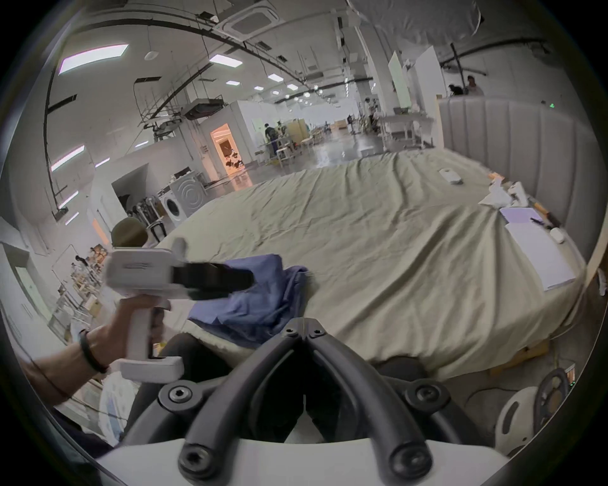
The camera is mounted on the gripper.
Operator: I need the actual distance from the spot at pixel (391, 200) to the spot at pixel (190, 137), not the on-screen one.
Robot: 8.49 metres
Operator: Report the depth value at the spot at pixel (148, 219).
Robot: 5.00 metres
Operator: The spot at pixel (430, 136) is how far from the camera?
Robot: 2.47 metres
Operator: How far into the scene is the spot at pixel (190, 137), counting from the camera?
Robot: 5.76 metres
